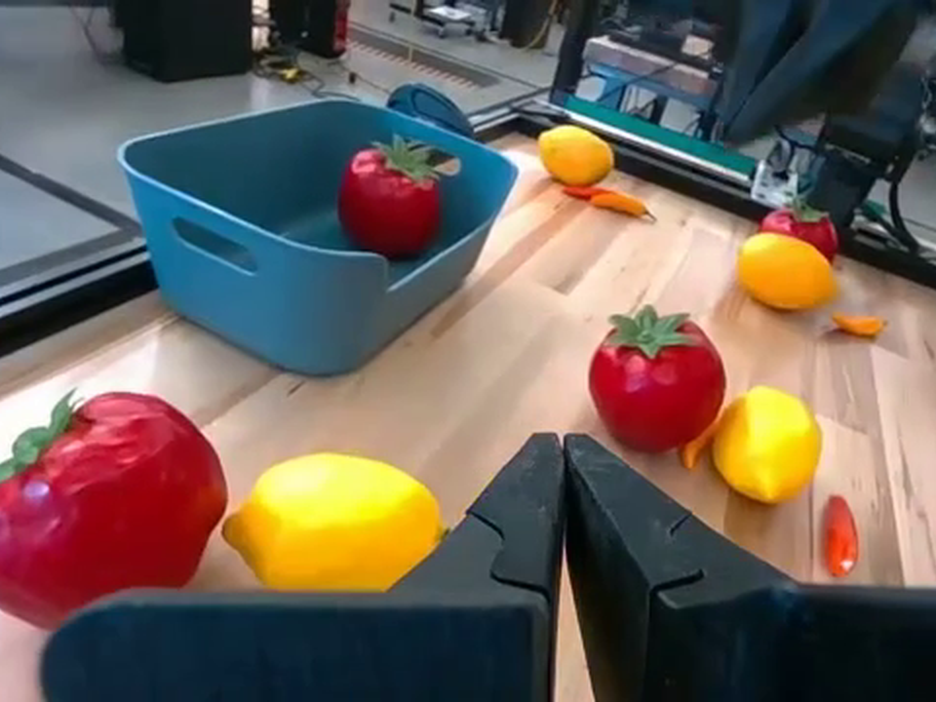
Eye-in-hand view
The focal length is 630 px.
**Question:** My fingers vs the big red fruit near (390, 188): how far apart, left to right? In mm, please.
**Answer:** Left: 85mm

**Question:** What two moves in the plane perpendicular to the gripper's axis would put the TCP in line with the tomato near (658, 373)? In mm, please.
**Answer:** Right: 59mm, down: 53mm

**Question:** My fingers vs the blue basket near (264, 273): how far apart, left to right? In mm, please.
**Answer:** Left: 117mm

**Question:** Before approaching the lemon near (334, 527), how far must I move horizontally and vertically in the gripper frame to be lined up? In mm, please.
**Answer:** Left: 66mm, down: 64mm

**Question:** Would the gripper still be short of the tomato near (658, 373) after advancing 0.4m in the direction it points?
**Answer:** No

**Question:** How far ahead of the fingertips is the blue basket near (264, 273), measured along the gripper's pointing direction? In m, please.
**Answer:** ~0.173m

